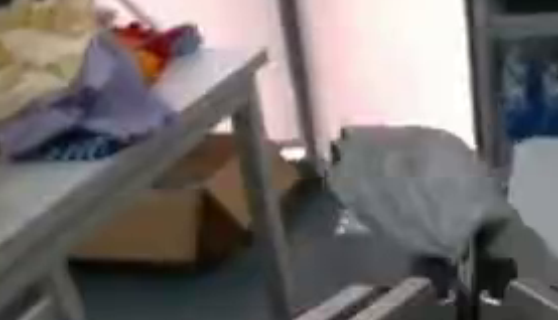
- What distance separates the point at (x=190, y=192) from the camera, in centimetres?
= 189.7
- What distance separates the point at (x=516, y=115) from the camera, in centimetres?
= 132.8
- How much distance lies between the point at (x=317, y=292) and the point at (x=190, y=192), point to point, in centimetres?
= 44.2
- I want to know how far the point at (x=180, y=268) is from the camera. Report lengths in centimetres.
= 199.5
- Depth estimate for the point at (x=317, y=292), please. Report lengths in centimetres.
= 175.5
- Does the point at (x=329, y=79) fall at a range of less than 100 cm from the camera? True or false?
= False
